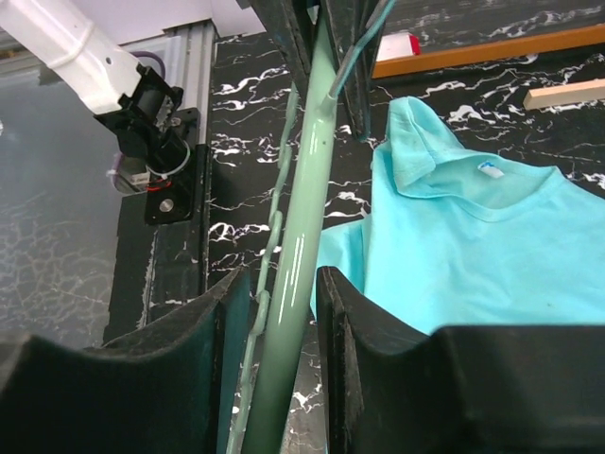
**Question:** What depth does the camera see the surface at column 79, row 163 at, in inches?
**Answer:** 23.4

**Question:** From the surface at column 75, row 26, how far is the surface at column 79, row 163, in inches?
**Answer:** 11.7

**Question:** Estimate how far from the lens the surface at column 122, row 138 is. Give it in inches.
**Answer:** 17.0

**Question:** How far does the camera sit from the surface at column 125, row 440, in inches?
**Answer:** 2.0

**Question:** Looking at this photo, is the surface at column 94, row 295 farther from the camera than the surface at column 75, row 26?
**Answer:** yes

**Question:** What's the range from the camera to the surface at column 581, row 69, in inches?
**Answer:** 19.1

